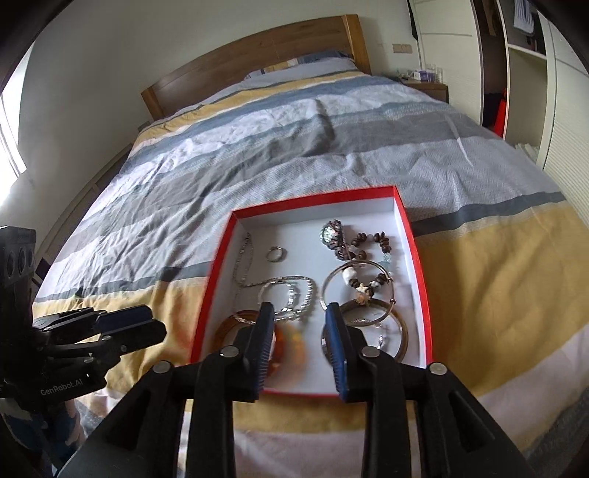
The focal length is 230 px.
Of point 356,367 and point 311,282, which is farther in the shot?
point 311,282

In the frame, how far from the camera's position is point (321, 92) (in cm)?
78.8

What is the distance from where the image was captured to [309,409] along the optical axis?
0.151 meters

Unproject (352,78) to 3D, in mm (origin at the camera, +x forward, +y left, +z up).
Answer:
(911, -273, 903)

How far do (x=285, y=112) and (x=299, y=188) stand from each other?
0.492 m

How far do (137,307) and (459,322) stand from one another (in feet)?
0.938

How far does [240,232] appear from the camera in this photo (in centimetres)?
29.3

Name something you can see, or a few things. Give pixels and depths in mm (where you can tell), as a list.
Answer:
- watch (331, 232): 253 mm
- red box (313, 201): 262 mm
- small ring (276, 254)
- bedside table (427, 86): 1092 mm
- wooden headboard (258, 55)
- brown bangle (390, 324)

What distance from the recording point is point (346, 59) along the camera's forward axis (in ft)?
3.586

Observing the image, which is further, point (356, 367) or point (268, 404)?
point (268, 404)

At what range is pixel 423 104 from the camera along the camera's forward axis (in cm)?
45.8

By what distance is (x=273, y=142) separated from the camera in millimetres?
478

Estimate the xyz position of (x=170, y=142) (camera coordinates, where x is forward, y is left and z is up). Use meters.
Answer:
(1.015, 0.725, 0.610)

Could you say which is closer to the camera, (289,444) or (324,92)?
(289,444)

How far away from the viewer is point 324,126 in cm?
46.3

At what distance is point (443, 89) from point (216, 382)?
1884 millimetres

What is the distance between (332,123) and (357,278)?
430mm

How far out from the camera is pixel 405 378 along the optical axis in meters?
0.065
